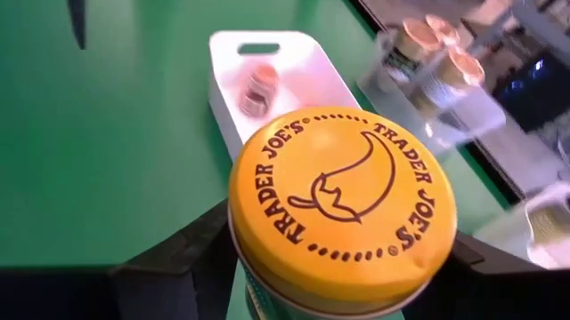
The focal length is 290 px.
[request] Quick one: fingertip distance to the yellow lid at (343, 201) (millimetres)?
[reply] Close to 45 millimetres.
